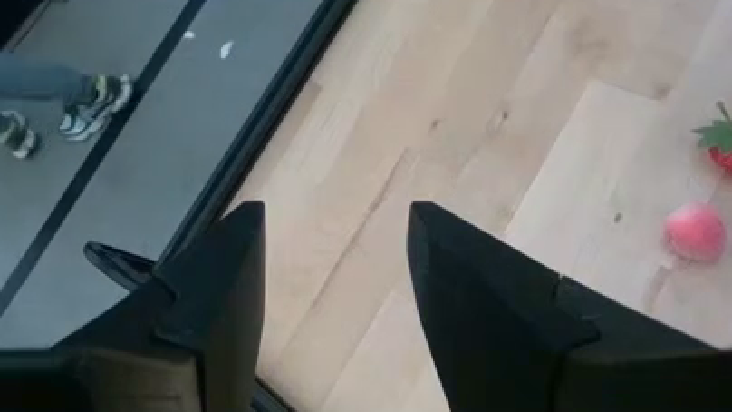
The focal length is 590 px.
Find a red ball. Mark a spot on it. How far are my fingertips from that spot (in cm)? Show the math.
Where the fingertips would meet: pixel (342, 233), depth ~ 11.0 cm
Red ball: pixel (694, 227), depth ~ 32.8 cm
Ahead = object depth - fingertip depth = 32.8 - 11.0 = 21.8 cm
Right of the fingertips ~ 22.0 cm
Down from the fingertips ~ 3.6 cm
Straight-line distance = sqrt(ahead**2 + right**2 + down**2) = sqrt(21.8**2 + 22.0**2 + 3.6**2) = 31.2 cm
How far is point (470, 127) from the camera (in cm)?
43.9
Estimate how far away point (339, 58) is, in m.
0.516
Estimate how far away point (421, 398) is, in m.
0.386
